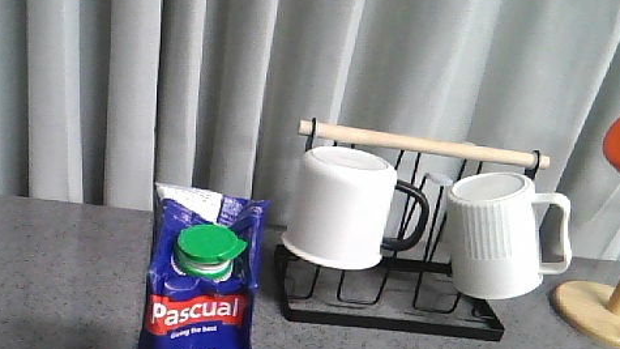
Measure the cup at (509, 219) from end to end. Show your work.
Physical size ≈ 11.6 cm
Opposite edges: (509, 173), (509, 297)
Apparent size = 297 - 173 = 124 px
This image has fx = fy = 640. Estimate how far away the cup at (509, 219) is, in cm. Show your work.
Depth = focal length · physical size / apparent size = 640 · 11.6 / 124 = 59.9 cm
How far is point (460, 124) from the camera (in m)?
0.815
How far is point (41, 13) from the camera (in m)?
0.639
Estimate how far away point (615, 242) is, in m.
0.898
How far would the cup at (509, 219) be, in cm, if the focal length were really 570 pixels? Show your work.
Depth = focal length · physical size / apparent size = 570 · 11.6 / 124 = 53.3 cm
